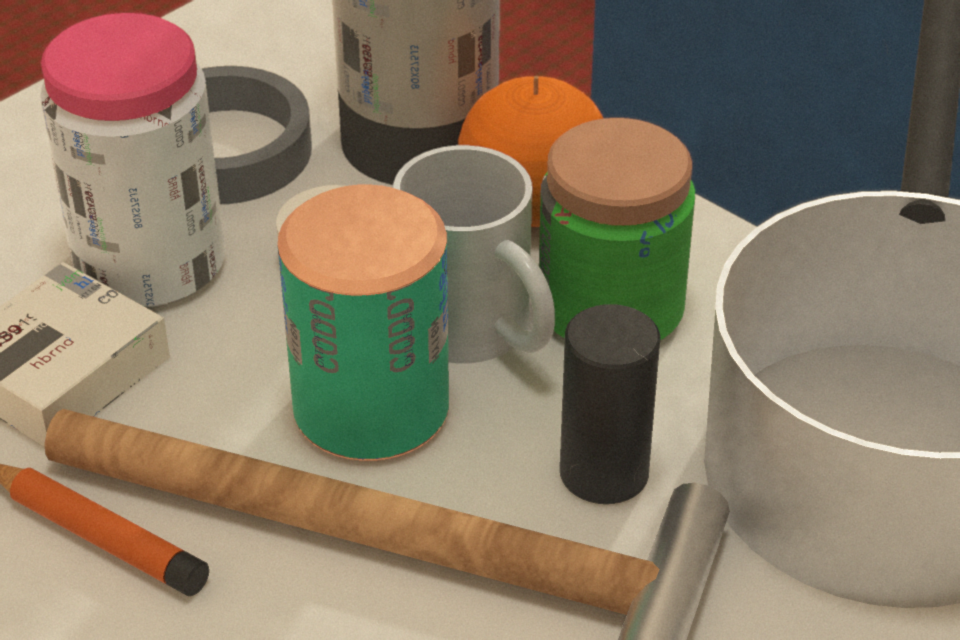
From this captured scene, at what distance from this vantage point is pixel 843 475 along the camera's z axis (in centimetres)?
77.6

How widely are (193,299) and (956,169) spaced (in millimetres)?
628

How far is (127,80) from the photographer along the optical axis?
88.5cm

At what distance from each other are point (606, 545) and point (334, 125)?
342 millimetres

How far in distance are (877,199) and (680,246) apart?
94mm

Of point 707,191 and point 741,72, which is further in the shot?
point 707,191

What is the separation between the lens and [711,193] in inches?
61.08

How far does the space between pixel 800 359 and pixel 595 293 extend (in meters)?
0.108

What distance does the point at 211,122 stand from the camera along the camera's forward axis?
3.549 ft

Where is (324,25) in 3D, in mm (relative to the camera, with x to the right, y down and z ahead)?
(-94, -178, 1155)

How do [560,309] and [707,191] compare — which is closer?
[560,309]

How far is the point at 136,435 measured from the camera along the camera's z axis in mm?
862

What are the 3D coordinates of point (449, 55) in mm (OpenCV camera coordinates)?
(-16, -136, 984)

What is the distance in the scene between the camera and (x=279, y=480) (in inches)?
33.13

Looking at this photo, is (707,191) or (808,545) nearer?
(808,545)

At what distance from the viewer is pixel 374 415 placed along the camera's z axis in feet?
2.823

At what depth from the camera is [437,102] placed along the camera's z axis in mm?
1001
